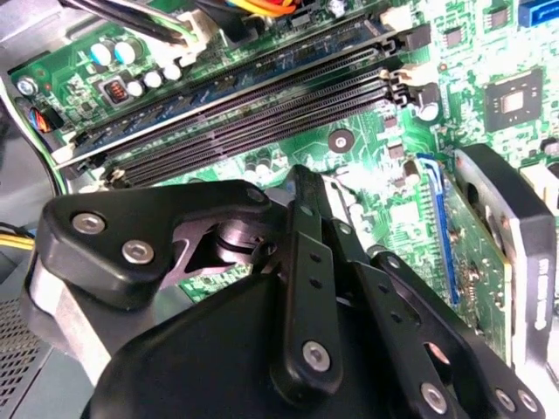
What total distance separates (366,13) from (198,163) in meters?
0.095

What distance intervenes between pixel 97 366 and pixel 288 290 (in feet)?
0.134

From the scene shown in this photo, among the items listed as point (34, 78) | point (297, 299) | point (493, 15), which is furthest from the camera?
point (34, 78)

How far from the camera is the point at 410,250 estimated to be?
19.8cm

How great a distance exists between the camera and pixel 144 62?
0.141 m

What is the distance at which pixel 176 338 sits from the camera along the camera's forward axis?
6.1 cm

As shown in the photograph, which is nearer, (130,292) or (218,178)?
(130,292)

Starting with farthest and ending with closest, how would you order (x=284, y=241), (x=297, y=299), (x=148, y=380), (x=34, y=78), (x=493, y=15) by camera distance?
(x=34, y=78) → (x=493, y=15) → (x=284, y=241) → (x=297, y=299) → (x=148, y=380)

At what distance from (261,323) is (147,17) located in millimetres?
89

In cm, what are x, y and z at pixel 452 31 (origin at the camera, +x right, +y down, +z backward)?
(6.5, -6.6, -12.8)

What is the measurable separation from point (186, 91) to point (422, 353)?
0.409ft

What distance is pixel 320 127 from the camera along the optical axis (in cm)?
15.6

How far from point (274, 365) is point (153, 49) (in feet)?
0.346

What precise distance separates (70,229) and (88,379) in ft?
0.400

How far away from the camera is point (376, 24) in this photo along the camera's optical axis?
11.3 centimetres

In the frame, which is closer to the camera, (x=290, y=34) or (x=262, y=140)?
(x=290, y=34)

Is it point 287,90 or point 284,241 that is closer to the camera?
point 284,241

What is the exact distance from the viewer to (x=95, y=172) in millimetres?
177

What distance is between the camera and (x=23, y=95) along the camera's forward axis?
5.99 inches

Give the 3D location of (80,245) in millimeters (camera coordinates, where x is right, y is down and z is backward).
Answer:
(-38, 7, -66)

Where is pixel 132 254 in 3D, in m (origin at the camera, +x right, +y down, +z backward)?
(-0.030, 0.010, -0.070)

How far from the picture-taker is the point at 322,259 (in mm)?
93

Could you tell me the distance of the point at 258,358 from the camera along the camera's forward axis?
2.57 inches
